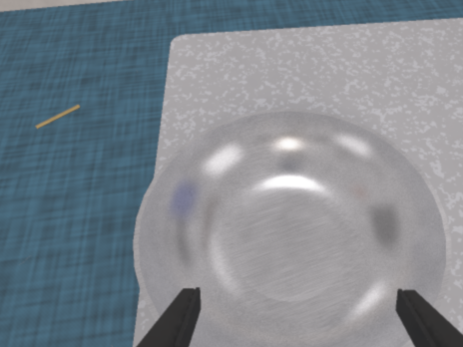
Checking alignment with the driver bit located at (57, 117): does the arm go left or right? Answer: Left.
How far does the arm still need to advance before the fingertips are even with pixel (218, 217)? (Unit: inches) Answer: 4.9 in.
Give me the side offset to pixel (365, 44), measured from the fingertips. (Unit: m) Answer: Right by 0.087 m.
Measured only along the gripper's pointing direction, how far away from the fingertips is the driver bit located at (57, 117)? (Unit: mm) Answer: 214 mm.
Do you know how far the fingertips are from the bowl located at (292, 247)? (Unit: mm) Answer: 113 mm.
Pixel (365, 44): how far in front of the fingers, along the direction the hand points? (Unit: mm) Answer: 292 mm.
